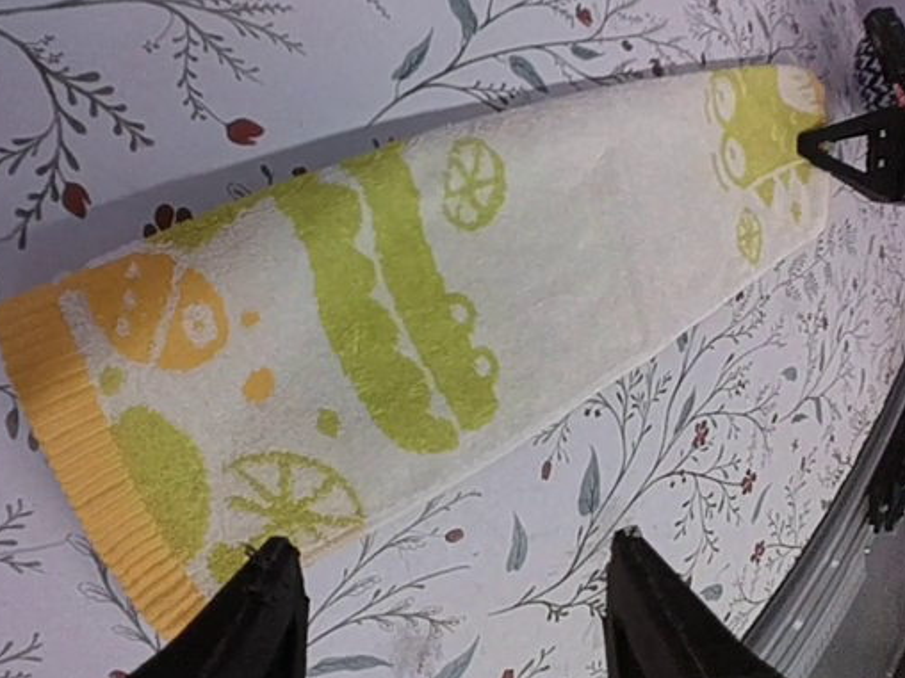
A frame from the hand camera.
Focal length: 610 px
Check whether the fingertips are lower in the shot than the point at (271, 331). yes
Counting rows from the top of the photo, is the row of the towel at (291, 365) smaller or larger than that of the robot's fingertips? smaller
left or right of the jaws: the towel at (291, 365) left
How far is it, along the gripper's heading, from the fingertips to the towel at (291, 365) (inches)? around 3.2 inches
